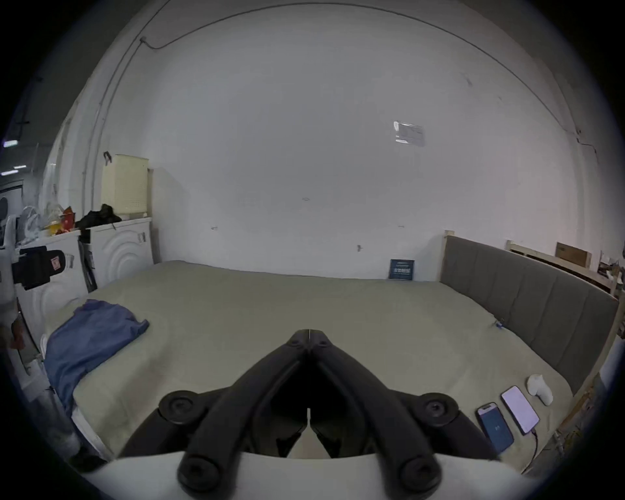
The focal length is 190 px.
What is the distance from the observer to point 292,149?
1.030m

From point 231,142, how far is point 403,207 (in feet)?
3.974

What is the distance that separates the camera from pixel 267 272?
119.7 cm

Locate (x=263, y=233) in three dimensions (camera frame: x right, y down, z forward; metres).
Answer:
(-0.312, -0.106, 1.144)

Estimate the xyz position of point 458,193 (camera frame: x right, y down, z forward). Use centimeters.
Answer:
(103.2, -40.4, 100.5)

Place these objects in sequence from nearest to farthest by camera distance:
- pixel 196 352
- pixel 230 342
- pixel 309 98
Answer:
pixel 196 352 < pixel 230 342 < pixel 309 98

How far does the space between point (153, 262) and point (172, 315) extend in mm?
1141

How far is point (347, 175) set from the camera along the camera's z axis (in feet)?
3.430

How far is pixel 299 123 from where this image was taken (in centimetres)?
99.0

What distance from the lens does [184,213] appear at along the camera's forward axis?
1151mm

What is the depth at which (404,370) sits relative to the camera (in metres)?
0.388

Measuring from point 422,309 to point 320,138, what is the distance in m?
1.090

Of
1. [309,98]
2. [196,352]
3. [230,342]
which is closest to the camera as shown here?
[196,352]

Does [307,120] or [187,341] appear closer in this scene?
[187,341]

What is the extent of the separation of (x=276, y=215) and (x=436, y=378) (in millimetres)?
1101

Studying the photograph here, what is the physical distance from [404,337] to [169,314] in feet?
2.798

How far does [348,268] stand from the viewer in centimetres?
115.6

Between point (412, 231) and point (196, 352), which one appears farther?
point (412, 231)

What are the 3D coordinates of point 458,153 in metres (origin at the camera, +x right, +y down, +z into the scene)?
(1.055, -0.704, 0.945)

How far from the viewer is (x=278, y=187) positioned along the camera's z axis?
108.2cm

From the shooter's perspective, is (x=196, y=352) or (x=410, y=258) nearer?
(x=196, y=352)

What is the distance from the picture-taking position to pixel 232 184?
1092mm

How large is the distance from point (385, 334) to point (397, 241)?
28.06 inches
